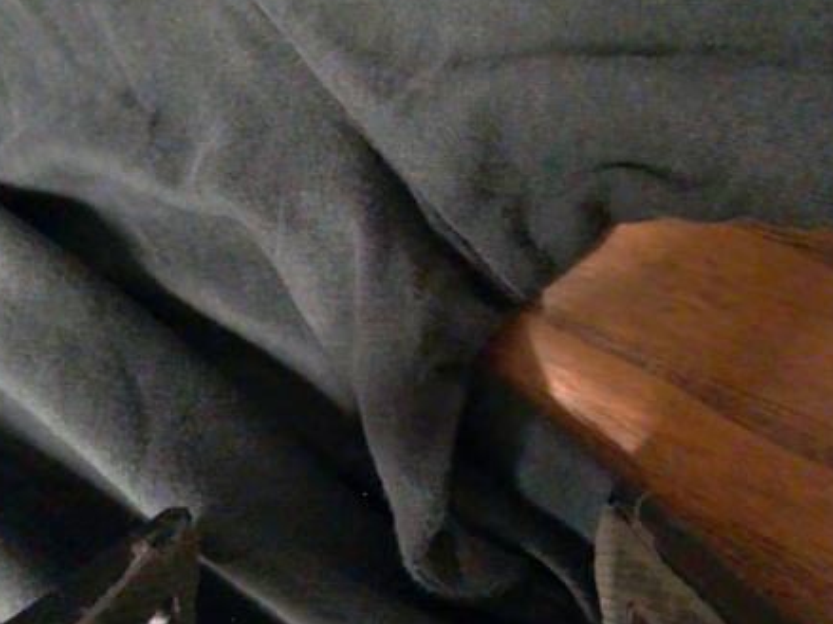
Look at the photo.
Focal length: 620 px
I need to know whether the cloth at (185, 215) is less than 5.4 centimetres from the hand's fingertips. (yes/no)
No
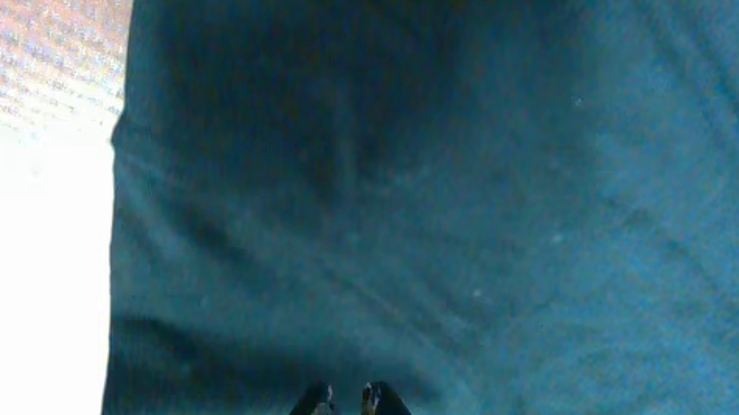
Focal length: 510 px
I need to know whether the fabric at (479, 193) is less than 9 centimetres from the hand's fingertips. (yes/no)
Yes
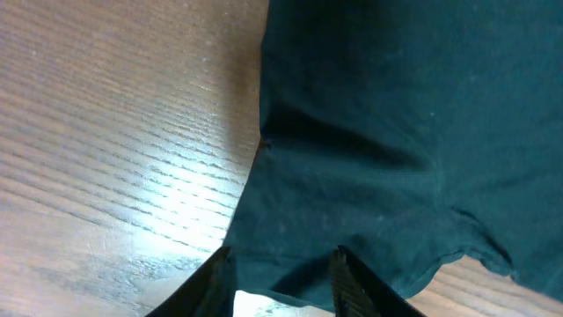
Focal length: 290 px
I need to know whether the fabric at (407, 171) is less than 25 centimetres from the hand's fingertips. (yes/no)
Yes
